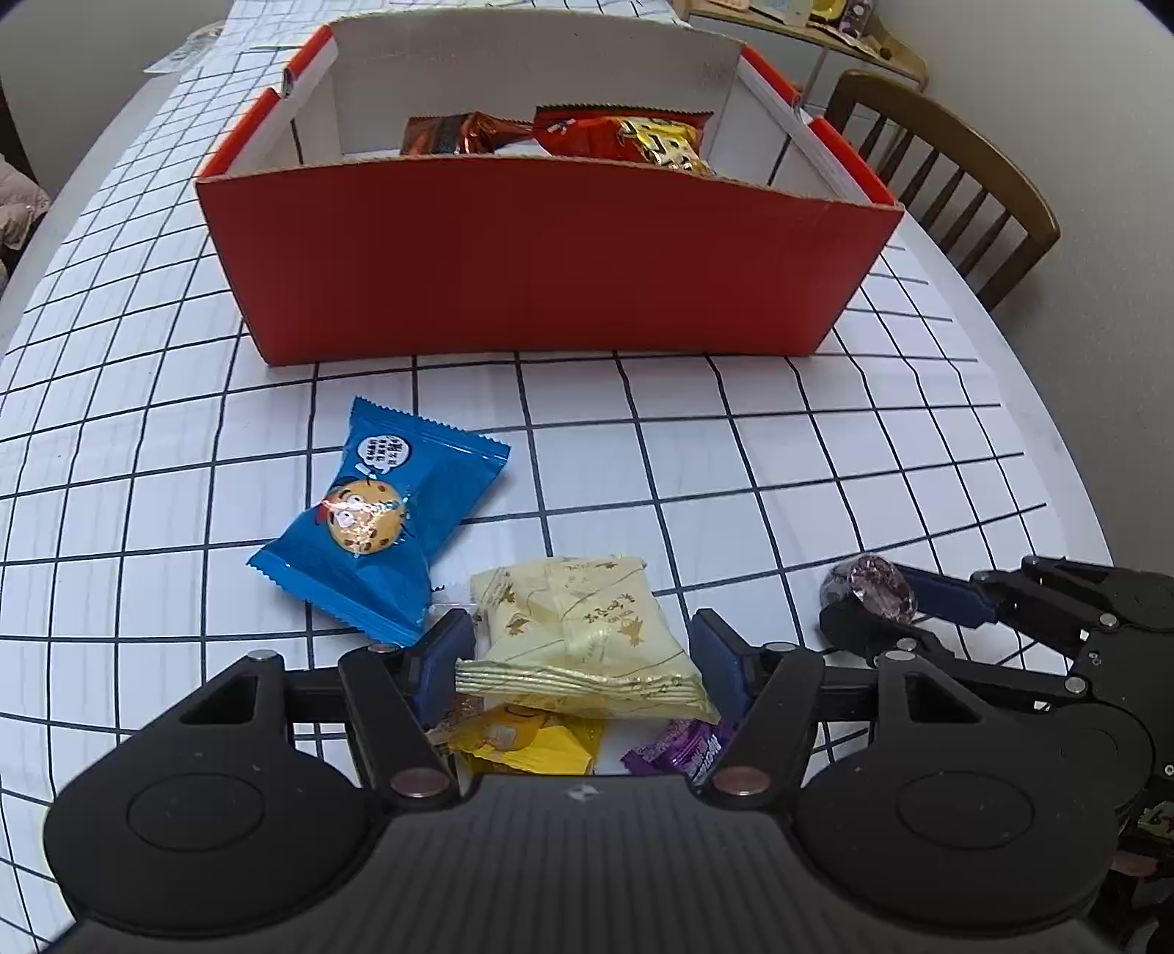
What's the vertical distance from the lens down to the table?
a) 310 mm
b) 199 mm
b
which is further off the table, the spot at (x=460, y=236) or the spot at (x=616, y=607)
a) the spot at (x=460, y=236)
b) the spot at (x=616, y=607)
a
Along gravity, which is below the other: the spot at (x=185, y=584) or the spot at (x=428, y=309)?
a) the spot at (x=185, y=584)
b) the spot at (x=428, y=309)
a
